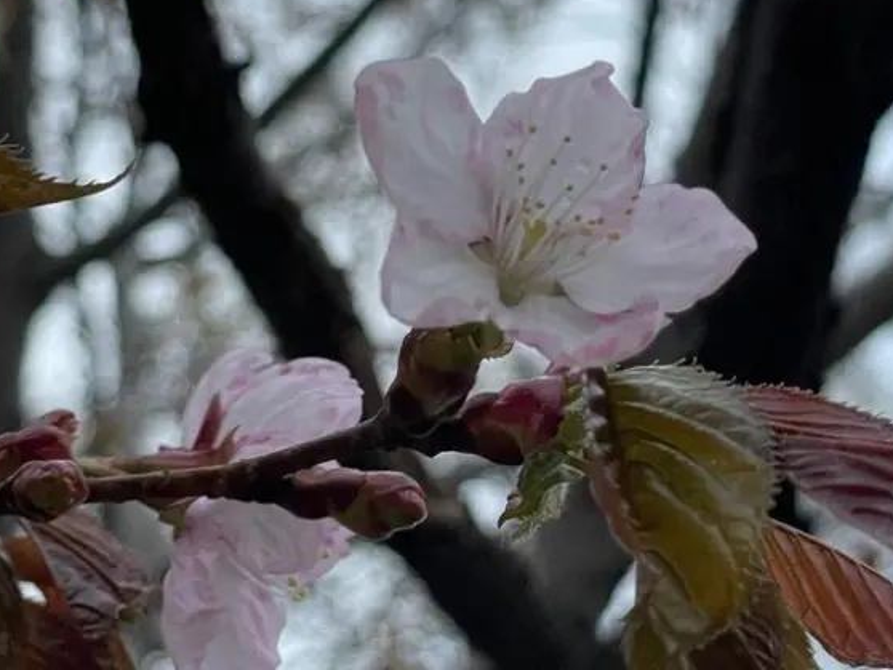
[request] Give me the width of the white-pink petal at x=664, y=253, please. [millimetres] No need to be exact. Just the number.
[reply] 11
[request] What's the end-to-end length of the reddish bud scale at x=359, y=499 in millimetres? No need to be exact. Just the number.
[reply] 12
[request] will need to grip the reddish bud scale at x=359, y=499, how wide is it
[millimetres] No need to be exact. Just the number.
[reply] 5
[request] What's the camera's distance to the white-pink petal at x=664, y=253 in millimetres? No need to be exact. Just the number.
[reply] 173
